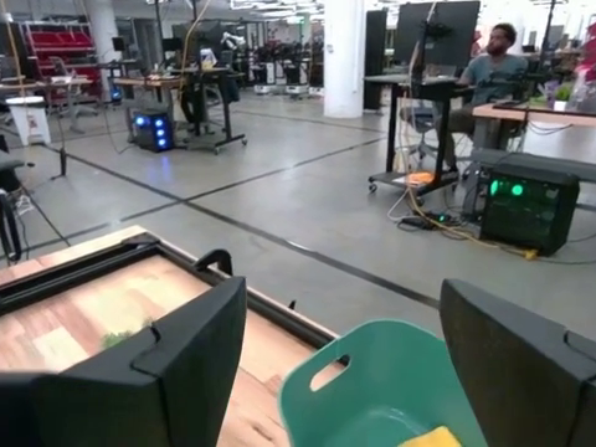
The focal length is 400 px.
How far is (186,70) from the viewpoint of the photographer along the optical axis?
4.873 meters

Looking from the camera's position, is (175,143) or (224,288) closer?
(224,288)

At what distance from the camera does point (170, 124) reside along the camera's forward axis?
5.355 m

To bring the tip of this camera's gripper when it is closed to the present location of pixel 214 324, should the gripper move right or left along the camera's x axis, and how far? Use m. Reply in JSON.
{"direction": "left", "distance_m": 0.030}

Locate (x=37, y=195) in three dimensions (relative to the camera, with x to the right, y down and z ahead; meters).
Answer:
(-2.452, -0.264, 3.847)

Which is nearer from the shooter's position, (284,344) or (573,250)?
(284,344)

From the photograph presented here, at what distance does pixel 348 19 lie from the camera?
576.1cm

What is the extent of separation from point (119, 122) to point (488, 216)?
571.5 centimetres

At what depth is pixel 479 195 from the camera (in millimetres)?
3001

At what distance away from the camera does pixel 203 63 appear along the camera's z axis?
15.763 feet

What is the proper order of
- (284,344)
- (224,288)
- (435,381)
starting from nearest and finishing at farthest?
1. (224,288)
2. (435,381)
3. (284,344)

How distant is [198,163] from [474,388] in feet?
15.912

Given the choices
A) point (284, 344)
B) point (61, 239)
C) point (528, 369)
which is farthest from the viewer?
point (61, 239)

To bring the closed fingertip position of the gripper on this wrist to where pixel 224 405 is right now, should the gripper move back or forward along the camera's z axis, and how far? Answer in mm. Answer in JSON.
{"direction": "back", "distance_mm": 18}

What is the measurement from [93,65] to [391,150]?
460.4 cm

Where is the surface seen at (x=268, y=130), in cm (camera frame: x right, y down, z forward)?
(-43.5, -138.7, 609.1)

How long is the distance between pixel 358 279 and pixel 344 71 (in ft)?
14.732

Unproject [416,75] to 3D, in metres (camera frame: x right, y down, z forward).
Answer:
(0.870, -1.088, 2.944)

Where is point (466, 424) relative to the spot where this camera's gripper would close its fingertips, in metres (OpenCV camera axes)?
(0.164, 0.192, 0.310)

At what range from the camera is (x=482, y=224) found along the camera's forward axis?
2.812m

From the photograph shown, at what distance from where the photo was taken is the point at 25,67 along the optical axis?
565.8 cm

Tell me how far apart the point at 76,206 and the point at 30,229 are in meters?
0.491

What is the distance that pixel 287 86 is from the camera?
676.7 cm

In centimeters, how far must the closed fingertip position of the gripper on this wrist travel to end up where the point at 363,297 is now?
219.2

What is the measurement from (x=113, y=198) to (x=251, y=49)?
12.080 ft

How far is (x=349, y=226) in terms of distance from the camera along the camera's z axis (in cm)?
309.2

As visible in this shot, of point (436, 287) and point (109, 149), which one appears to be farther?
point (109, 149)
